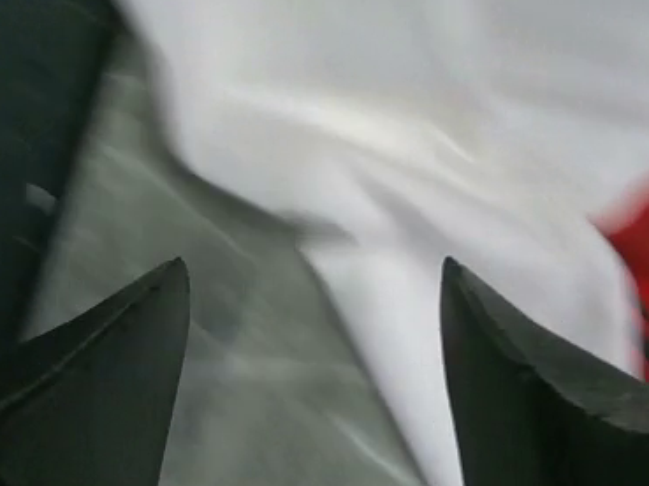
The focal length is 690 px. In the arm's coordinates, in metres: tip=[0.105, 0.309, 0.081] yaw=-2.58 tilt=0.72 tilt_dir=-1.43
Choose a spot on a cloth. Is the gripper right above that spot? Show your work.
Cloth: pixel (440, 6)
Going straight down, the gripper lands at: (240, 199)
Error right in the image ≈ 0.068 m
Error up in the image ≈ 0.059 m
Image right, in the arm's axes = (cos(yaw), sin(yaw)) = (cos(-2.58), sin(-2.58)) = (-0.846, -0.533)
Image up, in the arm's axes = (-sin(yaw), cos(yaw)) = (0.533, -0.846)
Move = error right × image right + error up × image up = 0.068 × (-0.846, -0.533) + 0.059 × (0.533, -0.846) = (-0.026, -0.086) m
New position = tip + move = (0.105, 0.309) + (-0.026, -0.086) = (0.079, 0.223) m
Distance to move = √((-0.026)² + (-0.086)²) = 0.090 m
Lined up (within 0.02 m)? 0.090 ≥ 0.02, so no
